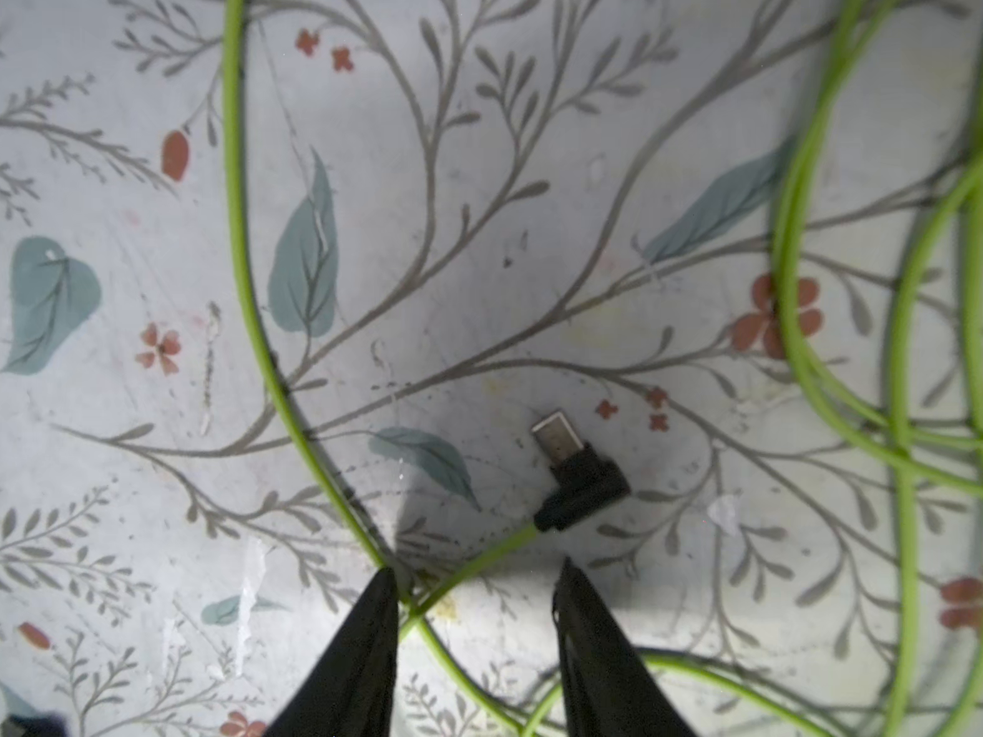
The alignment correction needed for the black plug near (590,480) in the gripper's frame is 2.2 centimeters to the right and 2.6 centimeters up.
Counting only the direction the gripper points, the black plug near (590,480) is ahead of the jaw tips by 0.6 centimeters.
